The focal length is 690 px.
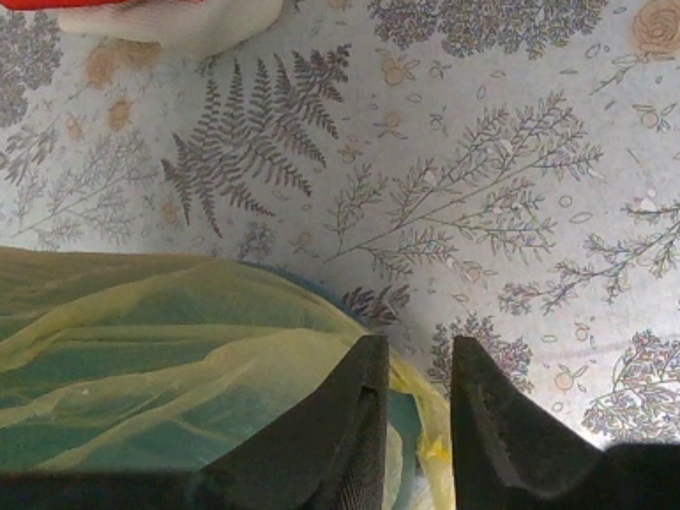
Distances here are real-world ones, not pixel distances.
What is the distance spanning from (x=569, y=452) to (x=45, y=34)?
1.746 ft

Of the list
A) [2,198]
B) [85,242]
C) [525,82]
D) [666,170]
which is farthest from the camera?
[2,198]

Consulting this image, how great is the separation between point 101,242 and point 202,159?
0.345ft

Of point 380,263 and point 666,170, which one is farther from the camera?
point 380,263

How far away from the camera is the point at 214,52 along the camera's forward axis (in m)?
0.427

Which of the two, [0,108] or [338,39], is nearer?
[338,39]

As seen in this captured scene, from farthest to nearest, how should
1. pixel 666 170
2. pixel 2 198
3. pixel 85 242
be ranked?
pixel 2 198 → pixel 85 242 → pixel 666 170

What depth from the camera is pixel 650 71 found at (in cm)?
31.0

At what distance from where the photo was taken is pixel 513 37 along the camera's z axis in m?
0.343

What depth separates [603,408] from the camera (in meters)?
0.328

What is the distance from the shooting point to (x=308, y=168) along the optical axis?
40.9 centimetres

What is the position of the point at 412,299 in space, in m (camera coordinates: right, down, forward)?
(0.040, 0.024, 0.378)

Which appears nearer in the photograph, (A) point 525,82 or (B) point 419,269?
(A) point 525,82

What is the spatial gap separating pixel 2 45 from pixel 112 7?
170mm

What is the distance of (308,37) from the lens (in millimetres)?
405

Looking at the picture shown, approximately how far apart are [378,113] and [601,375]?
7.22 inches

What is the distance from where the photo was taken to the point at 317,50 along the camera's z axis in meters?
0.402

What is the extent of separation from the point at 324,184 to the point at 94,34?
0.704ft

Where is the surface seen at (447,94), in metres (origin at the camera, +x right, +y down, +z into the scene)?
(0.058, -0.085, 0.362)

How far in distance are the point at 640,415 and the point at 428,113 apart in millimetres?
189

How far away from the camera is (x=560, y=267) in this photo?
33.6cm

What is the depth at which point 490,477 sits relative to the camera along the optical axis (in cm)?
7.3

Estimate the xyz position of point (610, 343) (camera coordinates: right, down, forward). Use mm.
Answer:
(133, 43, 325)
